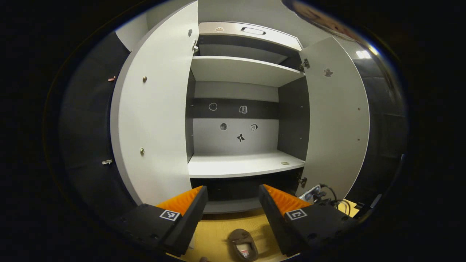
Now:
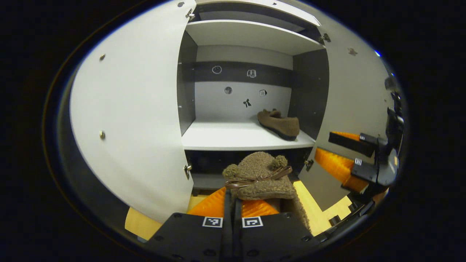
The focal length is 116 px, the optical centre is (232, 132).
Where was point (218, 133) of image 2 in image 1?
[218, 163]
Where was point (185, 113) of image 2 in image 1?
[187, 146]
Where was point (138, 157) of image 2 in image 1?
[159, 177]
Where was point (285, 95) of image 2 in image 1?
[274, 127]
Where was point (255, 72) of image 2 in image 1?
[246, 108]
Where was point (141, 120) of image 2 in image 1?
[163, 147]
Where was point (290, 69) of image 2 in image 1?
[276, 102]
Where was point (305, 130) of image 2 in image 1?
[294, 154]
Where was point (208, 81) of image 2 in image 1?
[205, 118]
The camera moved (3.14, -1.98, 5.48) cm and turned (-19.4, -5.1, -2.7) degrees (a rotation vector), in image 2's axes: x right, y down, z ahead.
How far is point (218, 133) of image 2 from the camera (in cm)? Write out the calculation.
Same point in image 1: (218, 163)
Lens distortion: too large to triangulate
Depth ≈ 41.6 cm
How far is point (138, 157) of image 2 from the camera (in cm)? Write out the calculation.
Same point in image 1: (159, 177)
Lens distortion: too large to triangulate
Depth ≈ 13.1 cm
